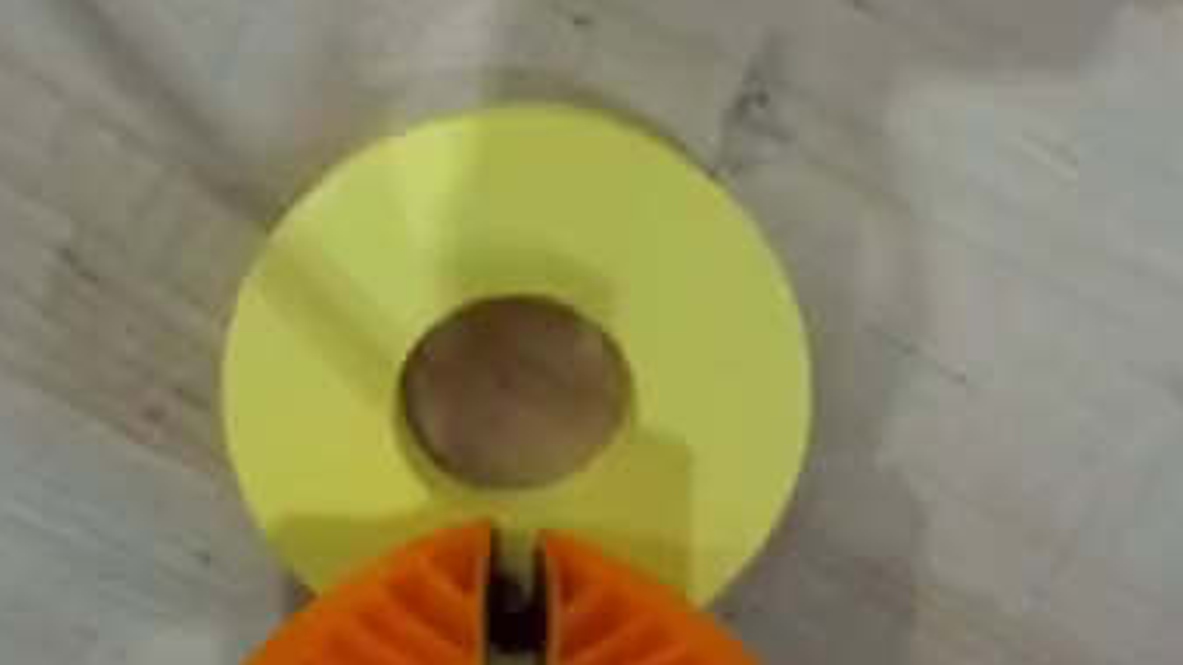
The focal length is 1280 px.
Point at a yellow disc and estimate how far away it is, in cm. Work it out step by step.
Pixel: (519, 201)
Endpoints: (229, 342), (806, 358)
Span in the image = sqrt((806 - 229)^2 + (358 - 342)^2) = 577 px
True span: about 8.7 cm
Depth = focal length * true span / span in the image = 1280 * 8.7 / 577 = 19.3 cm
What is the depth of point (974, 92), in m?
0.192
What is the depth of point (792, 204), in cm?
19.9
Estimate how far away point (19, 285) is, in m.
0.203
